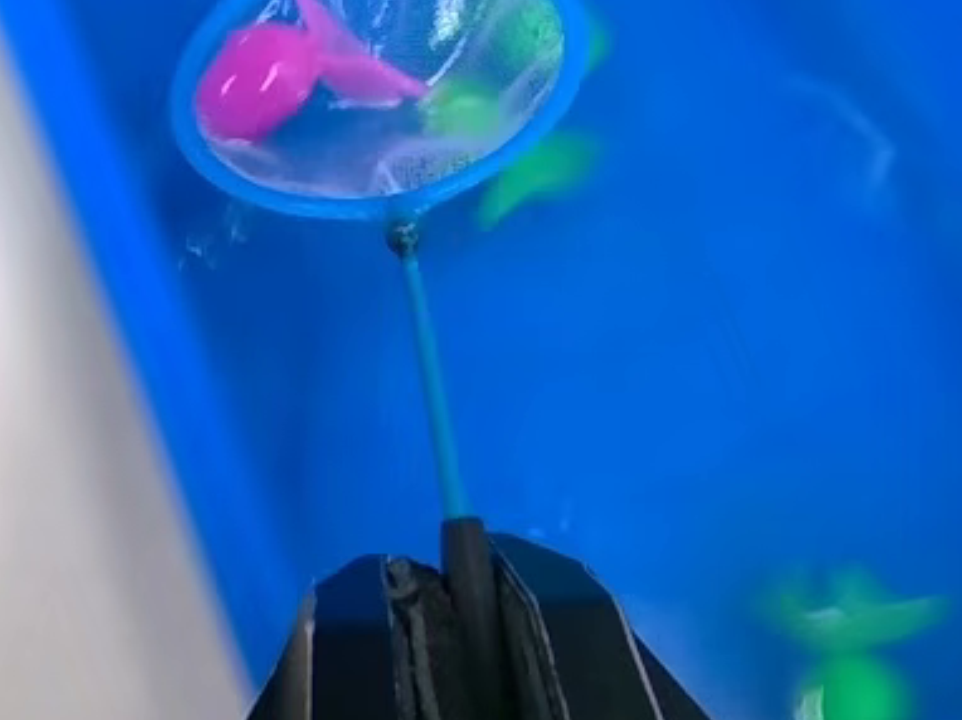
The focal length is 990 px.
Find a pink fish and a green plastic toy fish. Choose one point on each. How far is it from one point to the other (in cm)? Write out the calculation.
Pink fish: at (268, 66), depth ≈ 17.7 cm
Green plastic toy fish: at (857, 701), depth ≈ 16.9 cm
Offset across the image ≈ 15.2 cm
Depth offset = 17.7 - 16.9 = 0.8 cm
Distance = √(offset across the image² + depth offset²) = √(15.2² + 0.8²) = 15.2 cm
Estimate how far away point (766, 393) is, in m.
0.19
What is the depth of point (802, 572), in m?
0.18
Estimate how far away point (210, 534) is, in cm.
13.9
